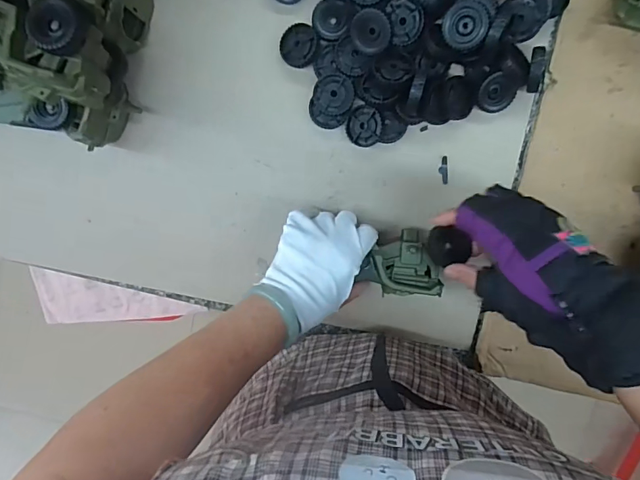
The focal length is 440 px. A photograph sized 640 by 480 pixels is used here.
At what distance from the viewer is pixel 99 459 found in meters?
0.264

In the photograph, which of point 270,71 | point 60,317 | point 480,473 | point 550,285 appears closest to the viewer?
point 480,473

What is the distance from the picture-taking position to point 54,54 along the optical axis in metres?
0.369

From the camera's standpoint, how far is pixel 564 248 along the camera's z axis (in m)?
0.332

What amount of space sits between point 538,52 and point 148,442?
497mm

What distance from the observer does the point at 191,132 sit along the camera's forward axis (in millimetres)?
521

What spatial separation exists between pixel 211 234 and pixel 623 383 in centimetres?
42.6

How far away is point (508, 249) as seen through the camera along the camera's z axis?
0.341m

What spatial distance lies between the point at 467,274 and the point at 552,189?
0.181 meters

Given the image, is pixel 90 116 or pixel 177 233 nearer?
pixel 90 116

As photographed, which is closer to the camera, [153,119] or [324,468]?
[324,468]

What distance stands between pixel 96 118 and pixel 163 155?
0.283 feet

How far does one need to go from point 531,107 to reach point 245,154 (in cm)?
32.6

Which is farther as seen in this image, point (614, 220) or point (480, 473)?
point (614, 220)

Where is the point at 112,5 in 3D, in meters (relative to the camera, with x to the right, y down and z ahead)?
(-0.201, -0.227, 0.436)

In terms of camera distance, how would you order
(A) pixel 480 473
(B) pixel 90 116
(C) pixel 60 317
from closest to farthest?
(A) pixel 480 473
(B) pixel 90 116
(C) pixel 60 317

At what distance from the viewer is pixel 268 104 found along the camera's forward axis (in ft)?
1.657

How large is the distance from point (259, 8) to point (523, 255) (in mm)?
376

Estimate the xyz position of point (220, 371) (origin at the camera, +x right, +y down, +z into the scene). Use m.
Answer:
(-0.078, 0.104, 0.345)

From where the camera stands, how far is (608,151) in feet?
1.602

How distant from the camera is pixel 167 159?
0.530 metres

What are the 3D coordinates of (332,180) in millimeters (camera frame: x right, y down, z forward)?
(15, -69, 513)

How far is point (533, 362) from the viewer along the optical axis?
0.518 m
